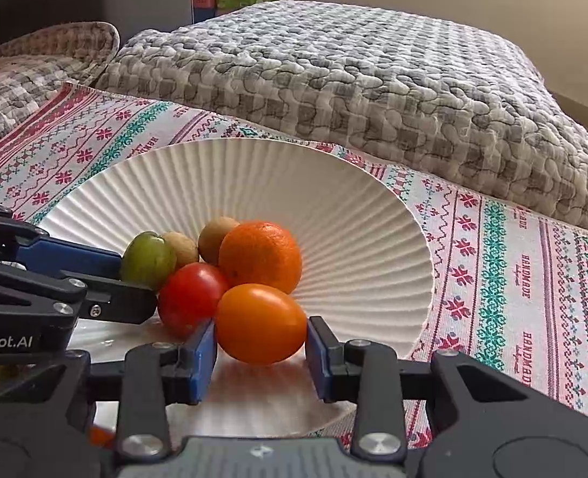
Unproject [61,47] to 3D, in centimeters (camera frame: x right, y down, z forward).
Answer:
(-33.8, -28.5, 47.4)

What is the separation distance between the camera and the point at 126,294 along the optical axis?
0.529 ft

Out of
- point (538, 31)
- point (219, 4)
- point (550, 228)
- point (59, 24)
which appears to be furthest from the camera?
point (219, 4)

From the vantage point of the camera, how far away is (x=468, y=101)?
0.32 meters

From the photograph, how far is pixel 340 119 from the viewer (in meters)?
0.34

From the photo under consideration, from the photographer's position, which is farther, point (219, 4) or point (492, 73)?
point (219, 4)

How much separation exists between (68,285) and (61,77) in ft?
1.34

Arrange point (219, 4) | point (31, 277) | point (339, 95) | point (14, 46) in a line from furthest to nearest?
1. point (219, 4)
2. point (14, 46)
3. point (339, 95)
4. point (31, 277)

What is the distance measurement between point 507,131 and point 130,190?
305 mm

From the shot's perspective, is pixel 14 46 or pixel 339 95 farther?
pixel 14 46

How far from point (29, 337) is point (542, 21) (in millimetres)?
1907

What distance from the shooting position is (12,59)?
0.46 m

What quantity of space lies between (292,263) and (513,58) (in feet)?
1.69

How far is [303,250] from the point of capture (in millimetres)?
231

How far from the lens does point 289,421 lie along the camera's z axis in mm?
129

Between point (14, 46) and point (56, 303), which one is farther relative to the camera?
point (14, 46)

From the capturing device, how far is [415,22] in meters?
0.60

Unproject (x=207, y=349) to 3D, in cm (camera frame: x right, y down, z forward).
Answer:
(-2.5, 3.3, 11.4)

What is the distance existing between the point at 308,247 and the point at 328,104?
6.69 inches

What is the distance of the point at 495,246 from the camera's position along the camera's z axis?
26.3 centimetres

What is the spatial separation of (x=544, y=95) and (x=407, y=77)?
0.567ft

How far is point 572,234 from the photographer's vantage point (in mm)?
272

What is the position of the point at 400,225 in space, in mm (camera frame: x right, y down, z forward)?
(58, -7, 214)
